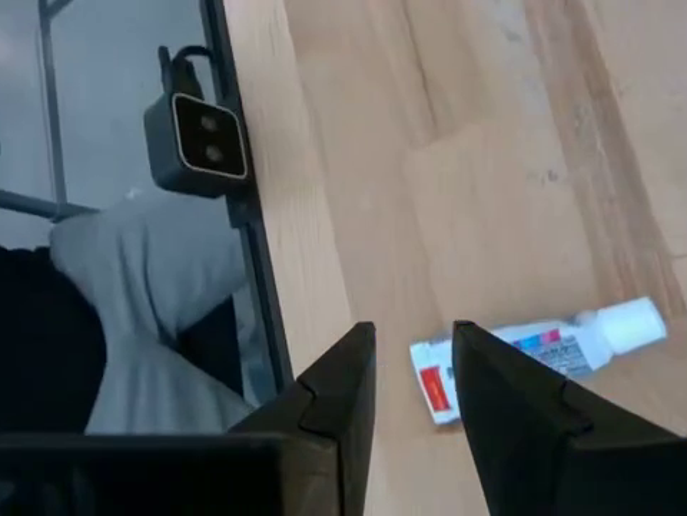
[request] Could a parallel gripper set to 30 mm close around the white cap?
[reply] Yep
